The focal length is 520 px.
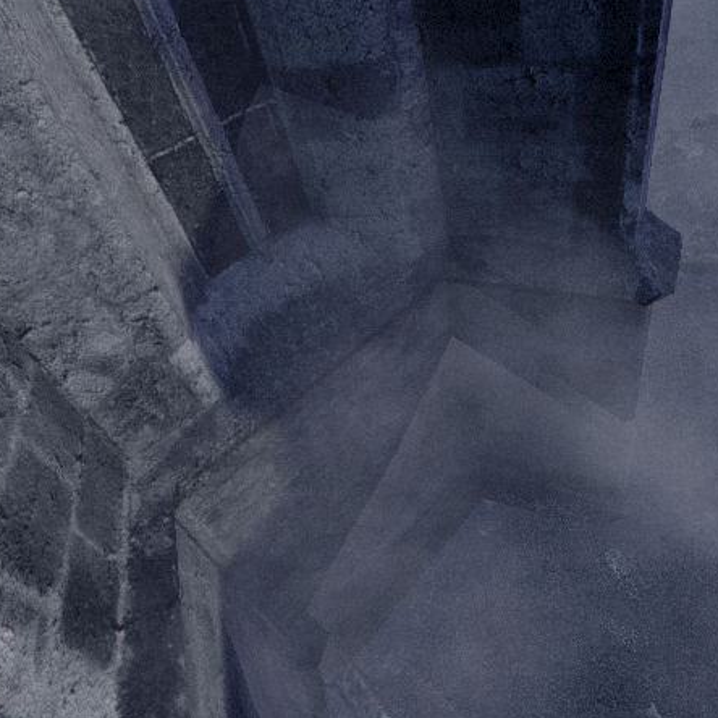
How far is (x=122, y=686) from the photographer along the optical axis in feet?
5.79

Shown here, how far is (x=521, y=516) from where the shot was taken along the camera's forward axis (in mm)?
4103

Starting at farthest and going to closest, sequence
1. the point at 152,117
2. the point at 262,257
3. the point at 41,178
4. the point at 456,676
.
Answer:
the point at 456,676 → the point at 262,257 → the point at 152,117 → the point at 41,178

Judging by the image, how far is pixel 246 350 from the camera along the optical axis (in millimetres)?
2751

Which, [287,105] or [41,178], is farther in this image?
[287,105]

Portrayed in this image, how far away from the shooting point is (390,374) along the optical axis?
331cm

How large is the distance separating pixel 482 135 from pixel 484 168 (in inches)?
7.5

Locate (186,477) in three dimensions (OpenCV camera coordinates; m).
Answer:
(-0.78, 0.55, 2.55)

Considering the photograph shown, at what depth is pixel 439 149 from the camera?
287 cm

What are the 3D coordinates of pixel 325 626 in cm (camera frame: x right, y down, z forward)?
(-21, 192, 387)

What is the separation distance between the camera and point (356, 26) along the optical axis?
2261mm

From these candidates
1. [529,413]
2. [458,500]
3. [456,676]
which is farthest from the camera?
[458,500]

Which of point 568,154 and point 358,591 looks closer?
point 568,154

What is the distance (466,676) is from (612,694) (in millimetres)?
887

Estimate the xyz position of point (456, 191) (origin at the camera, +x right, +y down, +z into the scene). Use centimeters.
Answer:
(59, -100, 299)

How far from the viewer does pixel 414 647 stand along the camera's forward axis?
359 cm

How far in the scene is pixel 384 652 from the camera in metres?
3.95

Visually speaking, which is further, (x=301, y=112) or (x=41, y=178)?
(x=301, y=112)

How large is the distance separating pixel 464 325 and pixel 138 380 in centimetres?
208

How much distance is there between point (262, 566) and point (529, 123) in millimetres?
2918

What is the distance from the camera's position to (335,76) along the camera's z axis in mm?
2446

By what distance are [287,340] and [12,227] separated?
1295 millimetres

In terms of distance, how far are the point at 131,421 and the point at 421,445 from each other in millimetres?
2193
